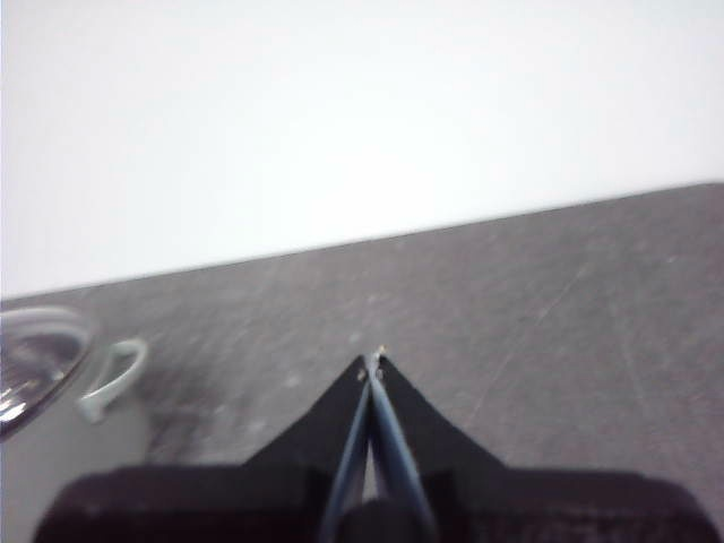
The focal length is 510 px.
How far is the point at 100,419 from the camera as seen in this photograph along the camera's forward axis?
37.4 centimetres

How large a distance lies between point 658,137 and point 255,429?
66.0 centimetres

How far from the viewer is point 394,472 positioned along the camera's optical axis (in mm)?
93

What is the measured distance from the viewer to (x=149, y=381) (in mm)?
575

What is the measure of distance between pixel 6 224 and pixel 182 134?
352 mm

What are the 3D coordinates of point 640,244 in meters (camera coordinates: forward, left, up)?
(0.626, -0.329, 0.031)

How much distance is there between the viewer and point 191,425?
0.496 metres

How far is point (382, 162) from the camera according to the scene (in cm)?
75.7

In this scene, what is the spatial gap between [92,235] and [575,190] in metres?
0.766

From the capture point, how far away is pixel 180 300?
0.747 m

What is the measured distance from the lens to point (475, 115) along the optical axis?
718mm

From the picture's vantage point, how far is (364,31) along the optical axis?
67.0 cm

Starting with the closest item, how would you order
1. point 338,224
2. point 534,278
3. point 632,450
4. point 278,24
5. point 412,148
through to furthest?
point 632,450 < point 534,278 < point 278,24 < point 412,148 < point 338,224

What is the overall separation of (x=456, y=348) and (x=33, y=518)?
36.8 cm

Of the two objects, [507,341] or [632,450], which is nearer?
[632,450]

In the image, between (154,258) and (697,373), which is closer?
(697,373)

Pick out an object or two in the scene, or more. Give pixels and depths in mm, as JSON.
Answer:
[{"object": "handle", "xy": [114, 379], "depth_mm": 400}]

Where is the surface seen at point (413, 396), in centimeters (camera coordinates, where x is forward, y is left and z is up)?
(10.5, -0.9, -2.6)
